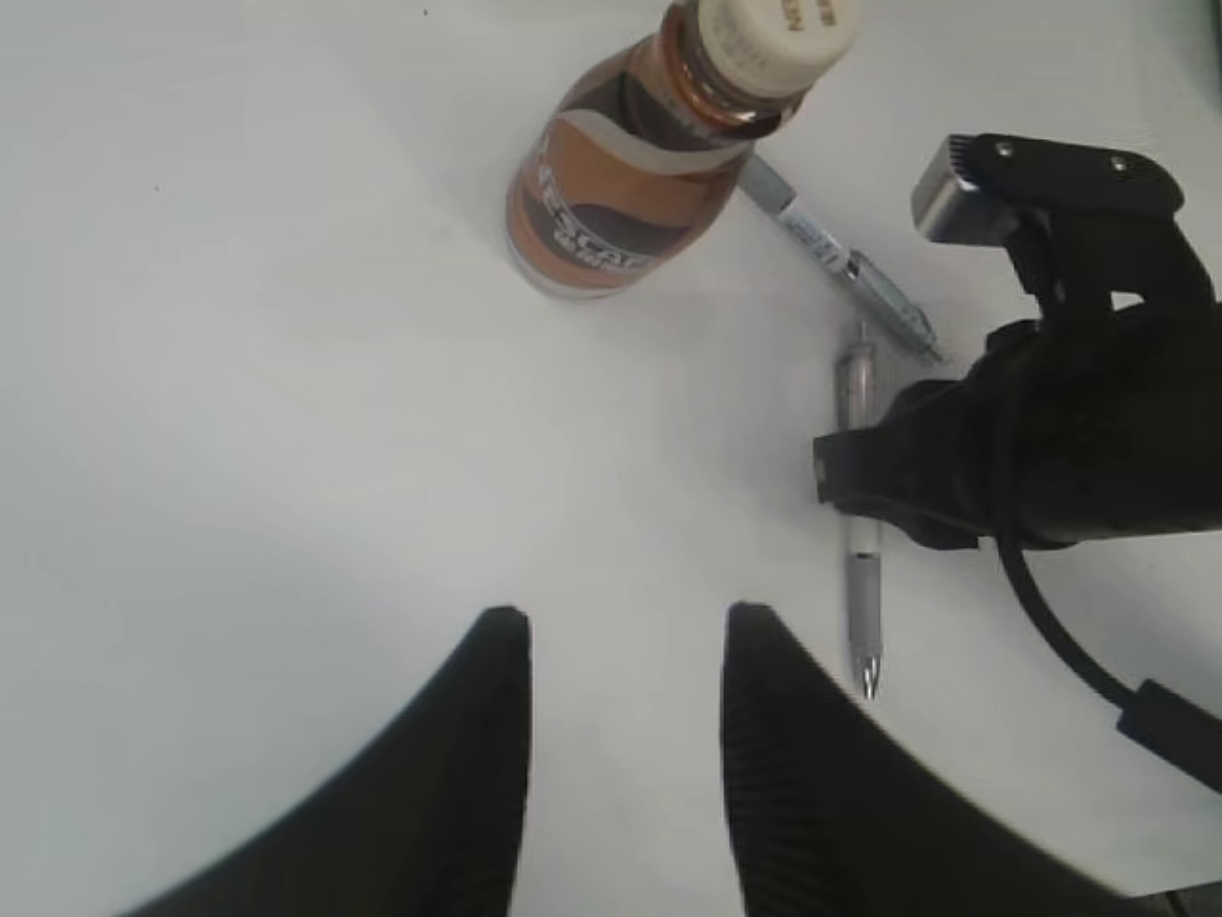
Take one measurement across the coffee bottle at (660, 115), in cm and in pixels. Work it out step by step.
Actual size: about 5.0 cm
Edge pixels: (596, 65), (738, 175)
Size in pixels = sqrt((738 - 596)^2 + (175 - 65)^2) = 180 px
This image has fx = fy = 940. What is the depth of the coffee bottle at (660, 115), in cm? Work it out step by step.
Distance = focal length * actual size / size in pixels = 940 * 5.0 / 180 = 26.1 cm
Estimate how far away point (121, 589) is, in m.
0.288
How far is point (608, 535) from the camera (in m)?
0.342
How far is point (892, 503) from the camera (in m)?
0.300
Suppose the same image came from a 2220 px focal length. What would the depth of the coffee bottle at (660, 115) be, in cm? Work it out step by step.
Distance = focal length * actual size / size in pixels = 2220 * 5.0 / 180 = 61.7 cm
